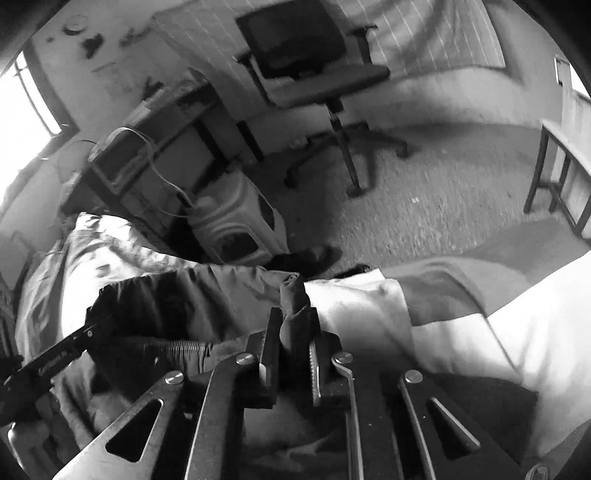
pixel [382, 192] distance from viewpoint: 901 millimetres
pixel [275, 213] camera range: 882 millimetres
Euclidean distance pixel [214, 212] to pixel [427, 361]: 665 millimetres
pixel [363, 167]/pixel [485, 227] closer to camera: pixel [485, 227]
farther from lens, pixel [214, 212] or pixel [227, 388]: pixel [214, 212]
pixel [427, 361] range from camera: 136 millimetres
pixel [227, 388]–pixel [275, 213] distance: 849 millimetres
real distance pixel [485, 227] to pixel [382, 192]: 469 millimetres
